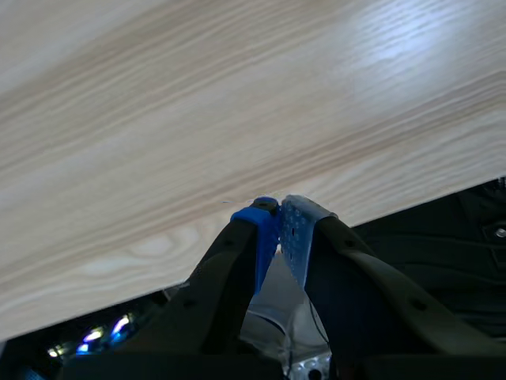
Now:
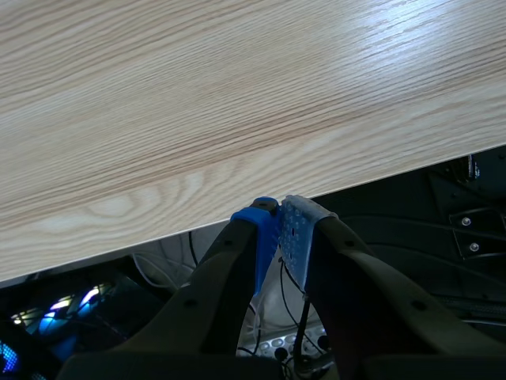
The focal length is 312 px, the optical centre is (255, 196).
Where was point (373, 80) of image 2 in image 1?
[399, 109]
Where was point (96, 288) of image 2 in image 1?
[125, 318]
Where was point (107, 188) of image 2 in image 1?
[146, 230]
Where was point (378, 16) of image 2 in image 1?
[398, 48]
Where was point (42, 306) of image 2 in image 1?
[75, 339]
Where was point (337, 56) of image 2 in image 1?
[361, 89]
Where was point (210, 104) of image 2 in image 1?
[241, 143]
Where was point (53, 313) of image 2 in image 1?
[86, 345]
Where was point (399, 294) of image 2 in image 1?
on the gripper
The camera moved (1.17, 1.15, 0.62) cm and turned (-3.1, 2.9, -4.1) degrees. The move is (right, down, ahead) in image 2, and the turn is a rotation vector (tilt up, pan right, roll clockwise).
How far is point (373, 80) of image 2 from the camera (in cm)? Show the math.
Match in image 1: (399, 109)
Lens distortion: small
With the camera's turn undone = (399, 109) rotated by (3.1, -2.9, 4.1) degrees = (389, 103)
Shift in y = 103 - 80 = 23 px
Pixels from centre = 103 - 196 = -93 px
Depth = (focal length * move down - pixels from centre * move ahead) / shift = (312 * 1.15 - (-93) * 0.62) / 23 = (358.8 - (-57.66)) / 23 = 416.46 / 23 = 18.1 cm
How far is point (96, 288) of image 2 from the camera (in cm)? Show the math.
Match in image 1: (125, 318)
Lens distortion: small
With the camera's turn undone = (125, 318) rotated by (3.1, -2.9, 4.1) degrees = (101, 291)
Shift in x = 101 - 96 = 5 px, too small to triangulate
Depth ~ 87.2 cm
